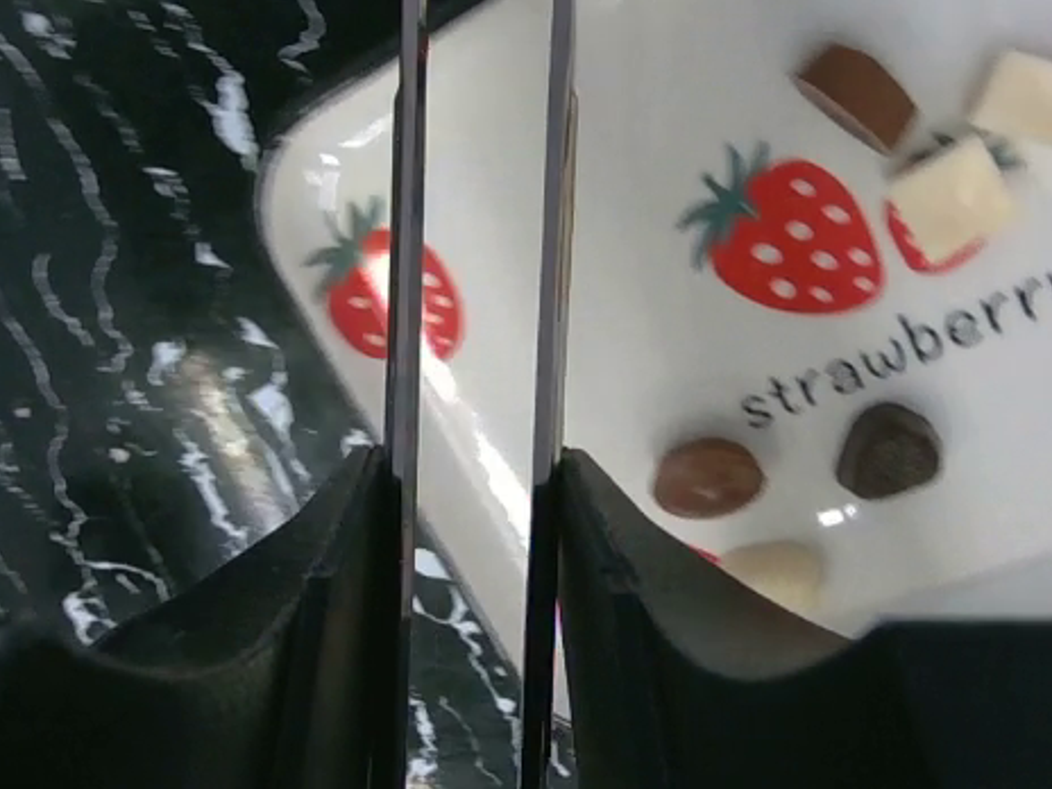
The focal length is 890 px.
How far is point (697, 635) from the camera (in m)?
0.071
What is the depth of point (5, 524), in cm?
40.7
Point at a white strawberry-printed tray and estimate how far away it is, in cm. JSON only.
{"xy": [756, 300], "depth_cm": 28.8}
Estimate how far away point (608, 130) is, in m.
0.282
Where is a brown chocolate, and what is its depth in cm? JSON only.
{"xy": [842, 80], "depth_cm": 25.2}
